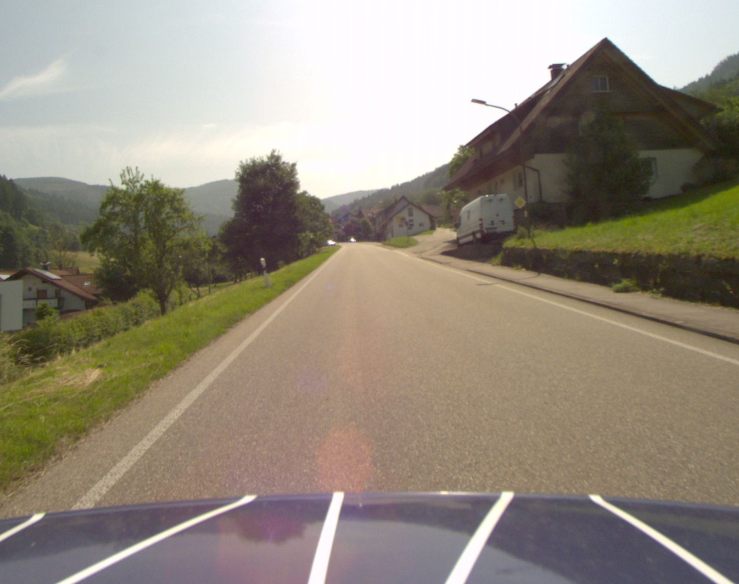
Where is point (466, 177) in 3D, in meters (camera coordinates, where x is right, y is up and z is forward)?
(7.05, 8.62, 37.12)

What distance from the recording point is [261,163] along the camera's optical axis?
141 ft

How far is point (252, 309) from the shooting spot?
1202 centimetres

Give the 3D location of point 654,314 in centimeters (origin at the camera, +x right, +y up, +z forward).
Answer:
(529, -38, 983)

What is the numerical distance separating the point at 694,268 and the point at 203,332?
941 cm

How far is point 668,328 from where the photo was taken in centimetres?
849

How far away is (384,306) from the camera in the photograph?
41.4 ft

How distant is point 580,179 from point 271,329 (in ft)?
82.7

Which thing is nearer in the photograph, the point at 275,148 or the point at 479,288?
the point at 479,288

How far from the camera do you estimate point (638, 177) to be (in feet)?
91.3

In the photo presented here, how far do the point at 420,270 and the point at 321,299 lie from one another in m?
12.1

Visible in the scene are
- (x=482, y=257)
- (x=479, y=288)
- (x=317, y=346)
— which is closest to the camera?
(x=317, y=346)

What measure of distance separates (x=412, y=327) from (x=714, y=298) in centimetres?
547

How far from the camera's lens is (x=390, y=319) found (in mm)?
10621

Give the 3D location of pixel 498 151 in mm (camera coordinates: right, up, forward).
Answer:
(8176, 9125, 32157)

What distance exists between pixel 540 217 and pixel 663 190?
8.27m

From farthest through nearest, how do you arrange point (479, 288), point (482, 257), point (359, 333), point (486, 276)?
point (482, 257), point (486, 276), point (479, 288), point (359, 333)

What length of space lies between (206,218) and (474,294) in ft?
58.4

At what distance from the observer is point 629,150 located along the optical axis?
2816cm

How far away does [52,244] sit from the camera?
223 feet

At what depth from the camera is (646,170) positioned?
28.8 metres

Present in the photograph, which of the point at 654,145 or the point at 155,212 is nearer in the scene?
the point at 155,212
